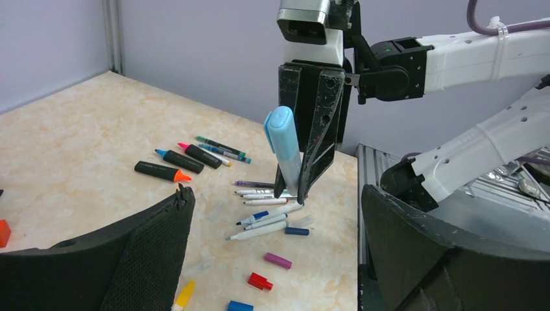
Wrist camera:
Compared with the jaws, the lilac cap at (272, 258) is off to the left.
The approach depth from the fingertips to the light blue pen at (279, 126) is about 0.056 metres.
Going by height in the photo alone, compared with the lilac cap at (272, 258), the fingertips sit higher.
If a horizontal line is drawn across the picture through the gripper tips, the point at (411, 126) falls above it.
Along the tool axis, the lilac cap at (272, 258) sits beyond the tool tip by 0.072 metres.
